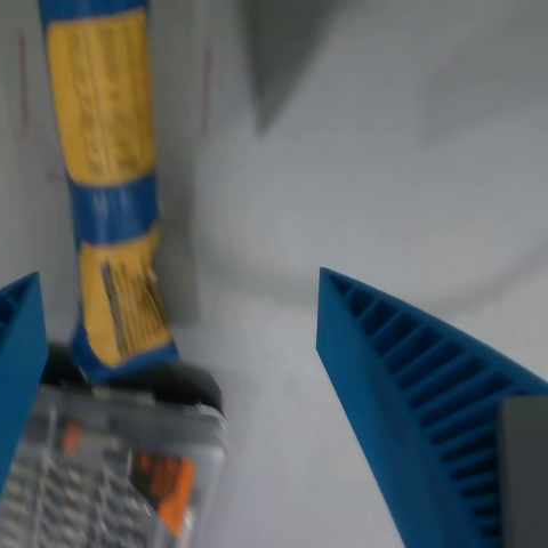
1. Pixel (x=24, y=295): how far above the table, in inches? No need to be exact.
5 inches
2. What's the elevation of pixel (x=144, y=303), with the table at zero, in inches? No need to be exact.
1 inch
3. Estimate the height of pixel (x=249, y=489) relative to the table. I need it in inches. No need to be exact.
0 inches
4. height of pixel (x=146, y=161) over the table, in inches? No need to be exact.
1 inch
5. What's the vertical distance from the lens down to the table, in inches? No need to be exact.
10 inches
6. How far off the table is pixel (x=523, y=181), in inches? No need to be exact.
0 inches
